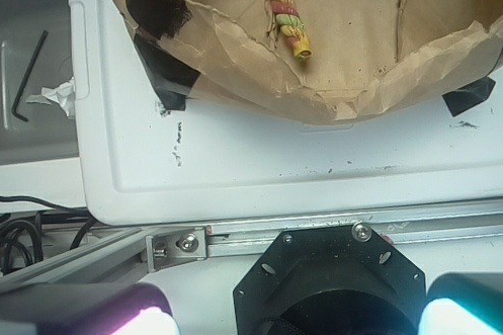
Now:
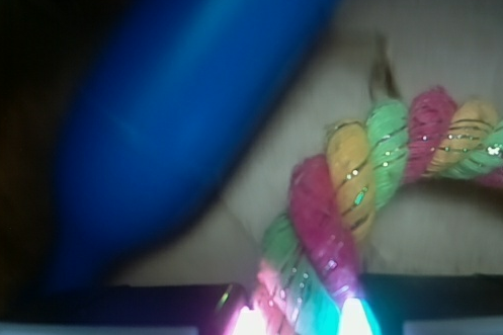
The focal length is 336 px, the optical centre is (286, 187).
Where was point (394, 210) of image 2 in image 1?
out of view
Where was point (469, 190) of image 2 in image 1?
out of view
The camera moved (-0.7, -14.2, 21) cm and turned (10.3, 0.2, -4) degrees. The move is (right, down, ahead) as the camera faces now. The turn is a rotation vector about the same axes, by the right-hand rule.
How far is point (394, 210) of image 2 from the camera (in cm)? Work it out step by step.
Same point in image 1: out of view, so can't triangulate
Depth by eye: about 9.2 cm
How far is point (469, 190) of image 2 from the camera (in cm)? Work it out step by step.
Same point in image 1: out of view, so can't triangulate
Depth by eye: about 9.2 cm
